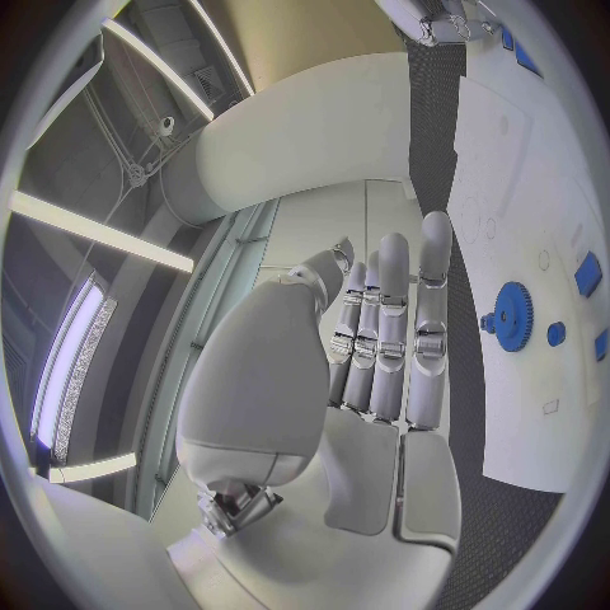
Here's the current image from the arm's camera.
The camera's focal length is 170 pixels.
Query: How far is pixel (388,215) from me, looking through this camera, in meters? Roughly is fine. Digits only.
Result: 1.45
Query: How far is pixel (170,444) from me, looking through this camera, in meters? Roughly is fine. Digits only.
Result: 1.06
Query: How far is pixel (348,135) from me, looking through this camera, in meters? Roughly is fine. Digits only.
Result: 0.97
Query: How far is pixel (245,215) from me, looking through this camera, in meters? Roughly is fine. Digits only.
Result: 2.27
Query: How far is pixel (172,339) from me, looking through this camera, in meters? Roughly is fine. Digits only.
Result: 1.34
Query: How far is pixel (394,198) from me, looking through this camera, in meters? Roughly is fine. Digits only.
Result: 1.52
